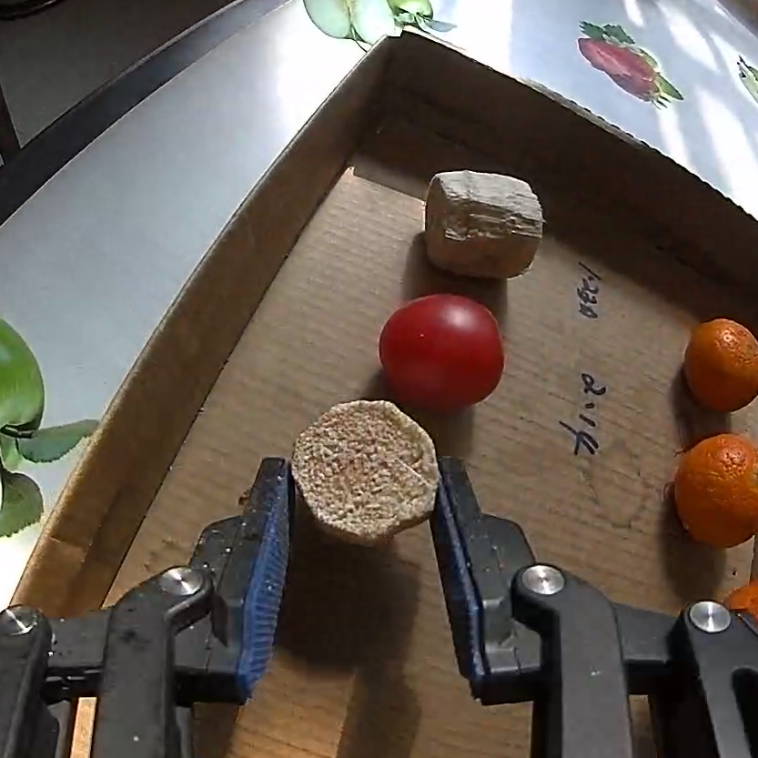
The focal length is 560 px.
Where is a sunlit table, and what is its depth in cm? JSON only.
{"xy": [146, 224], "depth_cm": 15.0}
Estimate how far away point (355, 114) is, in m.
0.179
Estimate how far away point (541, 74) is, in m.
0.259
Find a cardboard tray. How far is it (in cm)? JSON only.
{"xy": [275, 224], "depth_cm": 15.2}
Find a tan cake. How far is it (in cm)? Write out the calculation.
Pixel: (366, 473)
Opposite edges: (331, 408), (401, 531)
Size in the image = sqrt((401 - 331)^2 + (531 - 408)^2) = 142 px
Physical size ≈ 2.9 cm
Distance from the camera = focal length * physical size / size in the image = 560 * 2.9 / 142 = 11.4 cm
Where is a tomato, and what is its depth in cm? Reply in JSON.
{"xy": [439, 350], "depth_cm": 13.6}
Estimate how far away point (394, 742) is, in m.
0.109
